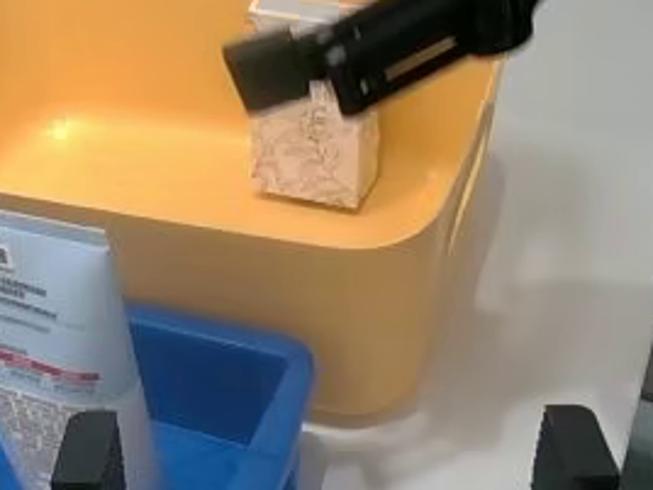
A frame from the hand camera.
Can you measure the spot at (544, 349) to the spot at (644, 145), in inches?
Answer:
My estimate is 6.9 inches.
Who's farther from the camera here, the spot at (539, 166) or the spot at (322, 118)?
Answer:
The spot at (539, 166), it's more distant.
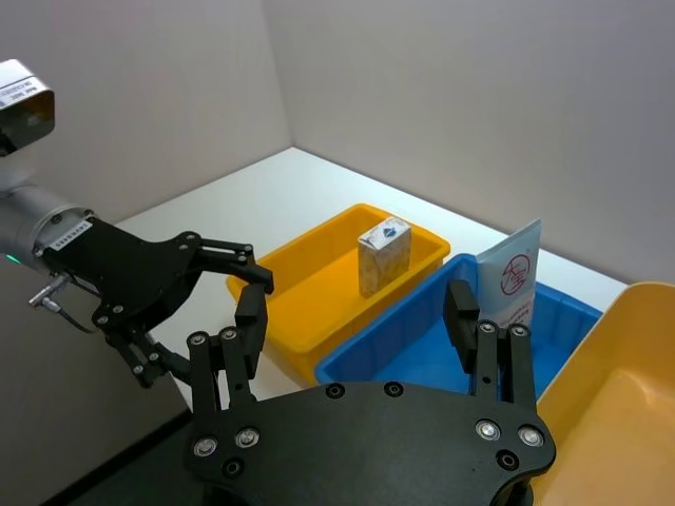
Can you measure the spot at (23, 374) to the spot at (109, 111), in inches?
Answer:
My estimate is 25.6 inches.
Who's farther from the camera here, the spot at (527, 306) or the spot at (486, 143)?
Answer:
The spot at (486, 143), it's more distant.
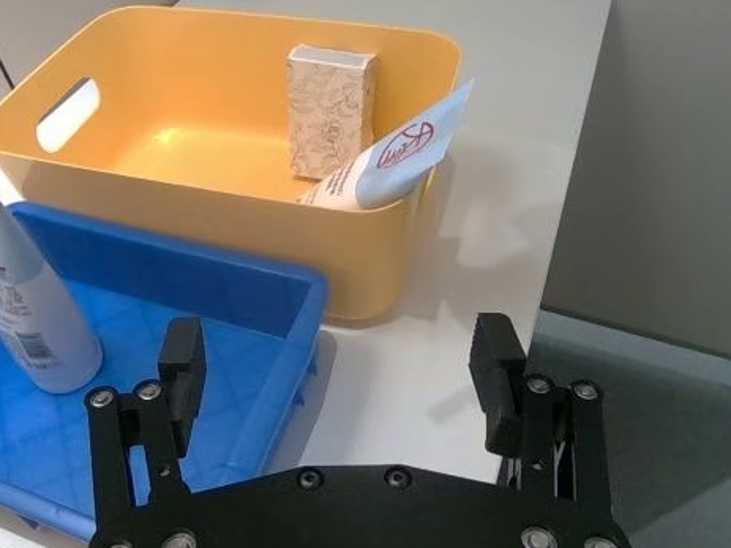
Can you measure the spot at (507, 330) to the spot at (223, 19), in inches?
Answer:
My estimate is 14.9 inches.
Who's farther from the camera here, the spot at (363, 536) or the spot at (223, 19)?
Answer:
The spot at (223, 19), it's more distant.
